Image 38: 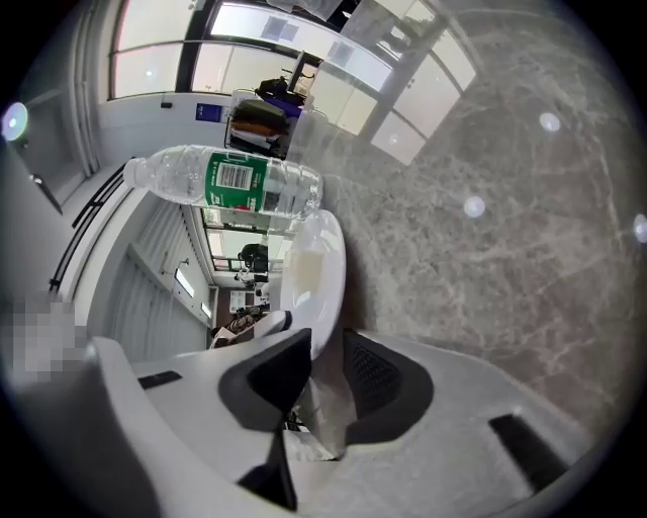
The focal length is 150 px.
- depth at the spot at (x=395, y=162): 85 millimeters
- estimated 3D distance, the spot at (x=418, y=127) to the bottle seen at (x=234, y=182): 147 millimeters
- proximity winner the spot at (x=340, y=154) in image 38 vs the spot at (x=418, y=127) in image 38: the spot at (x=418, y=127) in image 38
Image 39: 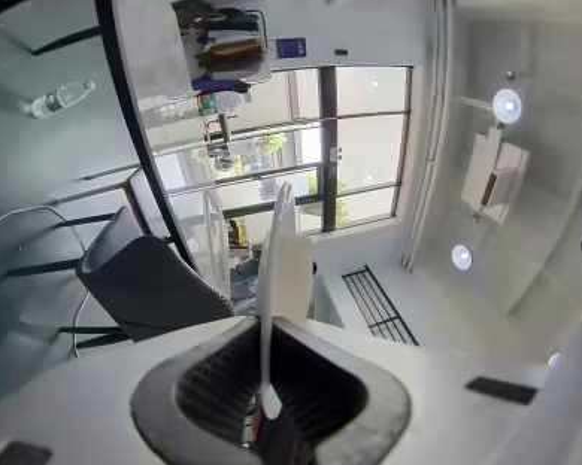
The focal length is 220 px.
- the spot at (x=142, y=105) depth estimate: 322 millimeters
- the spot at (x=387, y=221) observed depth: 5418 millimeters
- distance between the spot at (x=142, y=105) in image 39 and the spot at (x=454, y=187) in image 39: 5819 millimeters
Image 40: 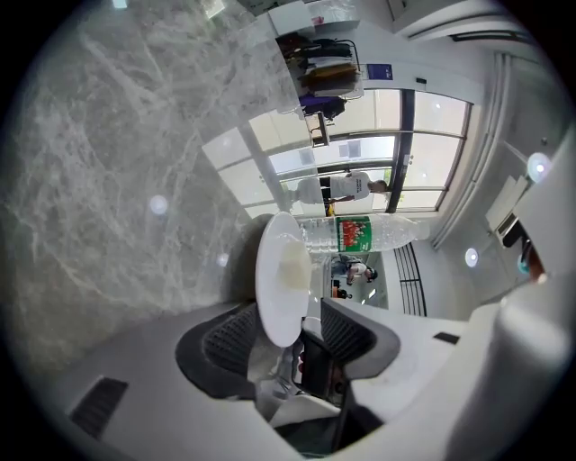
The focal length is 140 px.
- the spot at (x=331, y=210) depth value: 4361 millimeters
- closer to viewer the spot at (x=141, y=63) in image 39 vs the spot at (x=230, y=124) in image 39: the spot at (x=141, y=63) in image 39
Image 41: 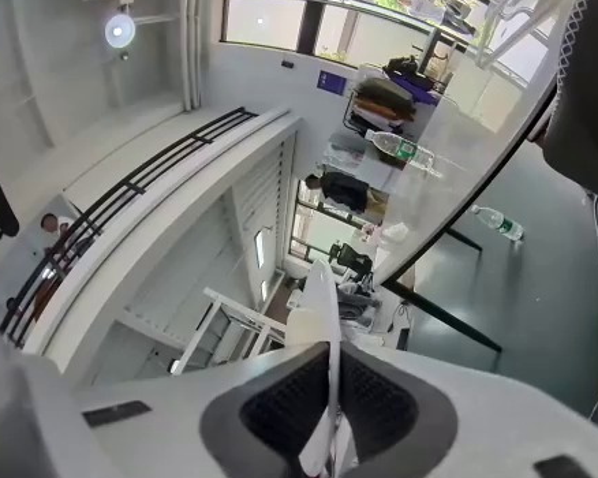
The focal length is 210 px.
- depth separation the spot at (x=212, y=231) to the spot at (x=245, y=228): 997 millimeters
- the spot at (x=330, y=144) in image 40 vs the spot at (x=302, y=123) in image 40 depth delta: 2464 millimeters
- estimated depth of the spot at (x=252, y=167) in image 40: 127 millimeters
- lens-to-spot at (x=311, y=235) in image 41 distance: 6175 millimeters
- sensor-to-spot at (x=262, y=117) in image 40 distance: 144 millimeters
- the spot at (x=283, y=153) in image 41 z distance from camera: 4235 millimeters
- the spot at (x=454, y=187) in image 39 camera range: 4519 millimeters
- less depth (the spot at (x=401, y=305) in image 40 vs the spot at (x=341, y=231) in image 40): the spot at (x=341, y=231) in image 40
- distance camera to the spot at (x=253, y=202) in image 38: 136 millimeters
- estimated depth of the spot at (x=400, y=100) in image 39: 3969 millimeters
